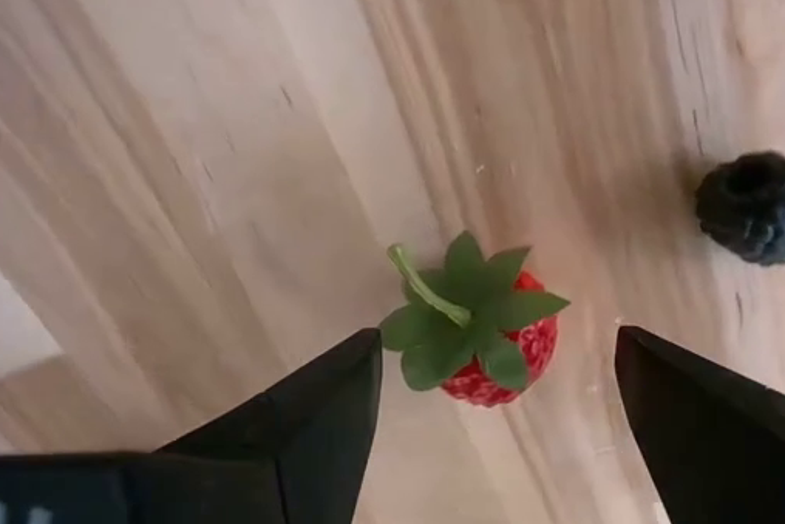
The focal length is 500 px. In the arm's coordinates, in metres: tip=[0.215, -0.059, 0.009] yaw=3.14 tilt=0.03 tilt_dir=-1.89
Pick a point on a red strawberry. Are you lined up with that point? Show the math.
Red strawberry: pixel (485, 347)
Going straight down, the gripper lands at: (504, 338)
Error right in the picture ≈ -0.004 m
Error up in the picture ≈ -0.002 m
Picture right, in the arm's axes = (cos(yaw), sin(yaw)) = (cos(3.14), sin(3.14)) = (-1.000, 0.002)
Picture up, in the arm's axes = (-sin(yaw), cos(yaw)) = (-0.002, -1.000)
Move = error right × picture right + error up × picture up = -0.004 × (-1.000, 0.002) + (-0.002) × (-0.002, -1.000) = (0.004, 0.002) m
Goal = tip + move = (0.215, -0.059) + (0.004, 0.002) = (0.219, -0.057) m
Length of the move = √(0.004² + 0.002²) = 0.004 m
Lined up (within 0.02 m)? 0.004 < 0.02, so yes
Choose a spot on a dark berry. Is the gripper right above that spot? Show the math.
Dark berry: pixel (753, 207)
Going straight down, the gripper lands at: (504, 338)
Error right in the picture ≈ 0.051 m
Error up in the picture ≈ 0.030 m
Picture right, in the arm's axes = (cos(yaw), sin(yaw)) = (cos(3.14), sin(3.14)) = (-1.000, 0.002)
Picture up, in the arm's axes = (-sin(yaw), cos(yaw)) = (-0.002, -1.000)
Move = error right × picture right + error up × picture up = 0.051 × (-1.000, 0.002) + 0.030 × (-0.002, -1.000) = (-0.051, -0.030) m
Goal = tip + move = (0.215, -0.059) + (-0.051, -0.030) = (0.164, -0.089) m
Length of the move = √((-0.051)² + (-0.030)²) = 0.059 m
Lined up (within 0.02 m)? 0.059 ≥ 0.02, so no
